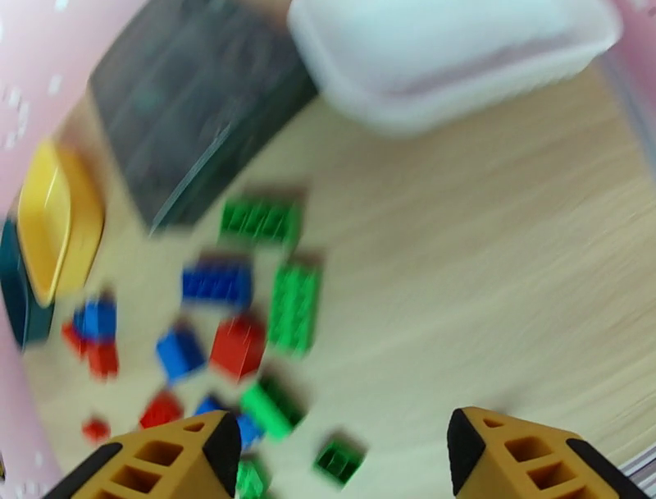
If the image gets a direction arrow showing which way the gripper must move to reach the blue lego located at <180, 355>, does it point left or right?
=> Left
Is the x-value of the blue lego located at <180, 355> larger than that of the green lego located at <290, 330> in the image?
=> No
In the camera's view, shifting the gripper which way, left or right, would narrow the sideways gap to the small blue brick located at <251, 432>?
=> Left
